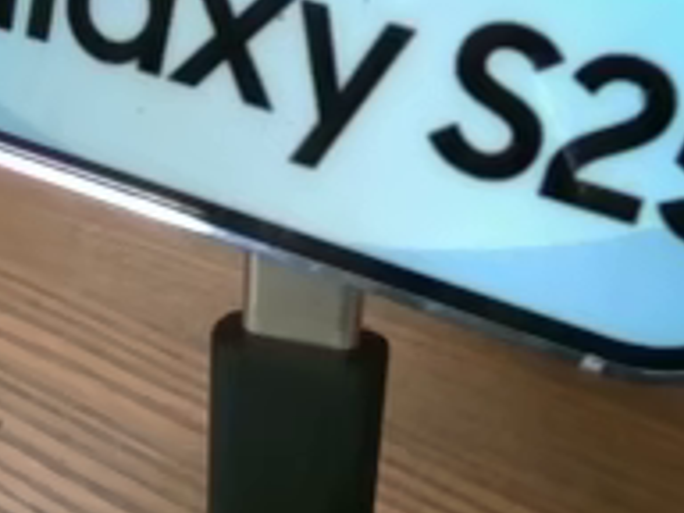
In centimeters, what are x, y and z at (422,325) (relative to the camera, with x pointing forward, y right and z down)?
(31.7, 2.1, 1.9)

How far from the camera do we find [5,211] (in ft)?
1.202

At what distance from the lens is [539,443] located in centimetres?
30.5

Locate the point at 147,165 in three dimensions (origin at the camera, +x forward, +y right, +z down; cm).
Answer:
(7.1, -1.2, -0.6)

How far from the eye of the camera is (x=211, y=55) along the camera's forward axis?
68 mm

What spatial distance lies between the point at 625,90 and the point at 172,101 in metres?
0.026

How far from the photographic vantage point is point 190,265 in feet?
1.123

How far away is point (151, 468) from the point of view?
1.131 ft

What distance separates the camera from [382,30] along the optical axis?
0.210 ft

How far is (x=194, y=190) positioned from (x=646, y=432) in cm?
24.6

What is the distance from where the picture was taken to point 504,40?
0.062 metres

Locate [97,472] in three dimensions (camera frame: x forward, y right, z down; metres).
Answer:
(0.351, -0.075, 0.066)

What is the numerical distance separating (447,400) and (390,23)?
10.12 inches

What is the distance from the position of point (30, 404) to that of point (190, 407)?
5.7cm

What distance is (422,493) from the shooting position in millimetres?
315

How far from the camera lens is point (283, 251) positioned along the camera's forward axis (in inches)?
2.75
